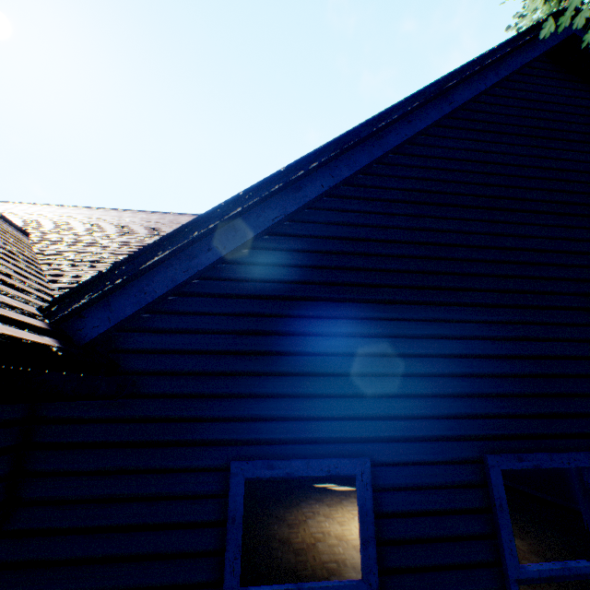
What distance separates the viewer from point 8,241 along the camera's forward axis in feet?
10.1

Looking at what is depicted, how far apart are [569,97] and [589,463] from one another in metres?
4.56

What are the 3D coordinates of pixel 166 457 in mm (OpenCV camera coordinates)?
(-925, 1170, 2121)

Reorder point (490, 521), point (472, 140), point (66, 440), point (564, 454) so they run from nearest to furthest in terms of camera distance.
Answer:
point (66, 440) < point (490, 521) < point (564, 454) < point (472, 140)

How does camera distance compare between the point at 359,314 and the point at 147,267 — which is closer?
the point at 147,267

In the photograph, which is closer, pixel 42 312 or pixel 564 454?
pixel 42 312

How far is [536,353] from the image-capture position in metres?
2.74

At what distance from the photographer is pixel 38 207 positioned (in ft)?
24.6

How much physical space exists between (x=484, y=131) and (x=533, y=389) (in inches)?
118

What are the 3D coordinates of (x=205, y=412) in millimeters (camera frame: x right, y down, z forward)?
(-684, 894, 2244)

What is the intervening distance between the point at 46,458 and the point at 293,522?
715cm

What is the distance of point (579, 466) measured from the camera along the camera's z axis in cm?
242

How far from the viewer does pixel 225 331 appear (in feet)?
8.08

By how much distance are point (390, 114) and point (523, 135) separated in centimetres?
213

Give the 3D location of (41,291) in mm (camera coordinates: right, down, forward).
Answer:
(-2001, -25, 2324)

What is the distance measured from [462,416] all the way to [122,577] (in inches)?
106

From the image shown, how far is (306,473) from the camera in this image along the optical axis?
7.09 feet

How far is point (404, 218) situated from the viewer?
3043 millimetres

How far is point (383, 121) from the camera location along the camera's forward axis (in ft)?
9.04

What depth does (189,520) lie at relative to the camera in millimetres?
2021

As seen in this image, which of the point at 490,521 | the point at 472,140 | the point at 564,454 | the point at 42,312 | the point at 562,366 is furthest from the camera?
the point at 472,140

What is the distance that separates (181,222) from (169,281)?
5.47 meters

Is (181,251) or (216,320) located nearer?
(181,251)
